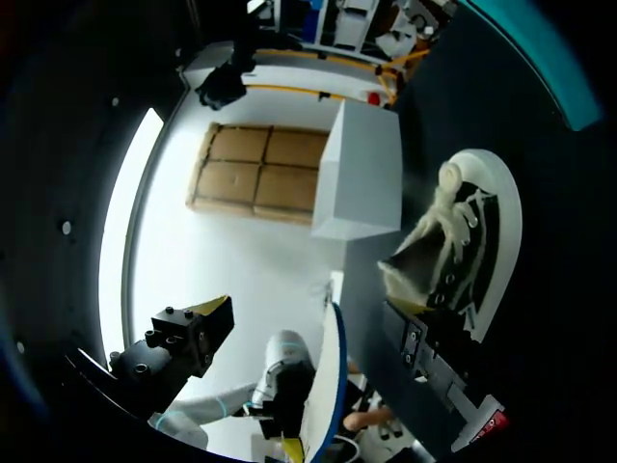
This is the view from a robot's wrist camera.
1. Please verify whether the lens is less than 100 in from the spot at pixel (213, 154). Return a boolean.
true
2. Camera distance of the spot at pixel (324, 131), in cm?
I'd say 160.8 cm.
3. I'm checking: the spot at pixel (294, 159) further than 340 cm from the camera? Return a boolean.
false
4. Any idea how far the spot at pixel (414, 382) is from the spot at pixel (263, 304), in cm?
About 144.7 cm apart.
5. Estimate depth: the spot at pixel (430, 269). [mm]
137 mm or so.
